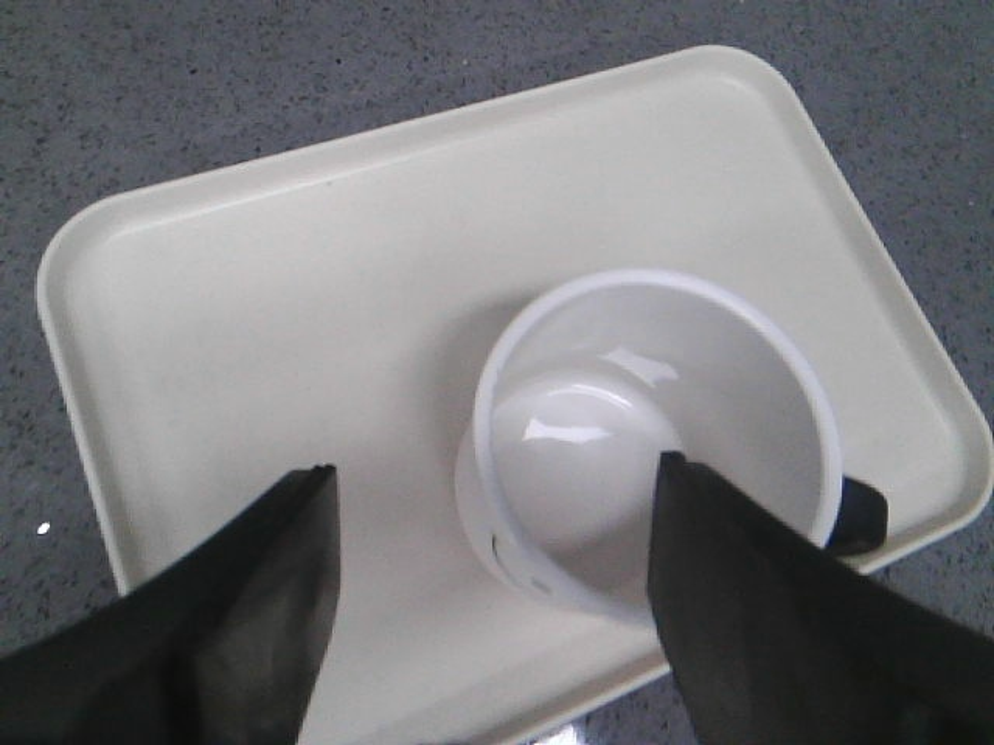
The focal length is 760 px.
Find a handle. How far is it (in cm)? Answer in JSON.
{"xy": [856, 516], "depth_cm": 26.8}
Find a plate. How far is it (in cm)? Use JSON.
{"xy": [278, 311], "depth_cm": 27.3}
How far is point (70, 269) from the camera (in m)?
0.261
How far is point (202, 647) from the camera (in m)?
0.072
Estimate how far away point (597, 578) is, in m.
0.261
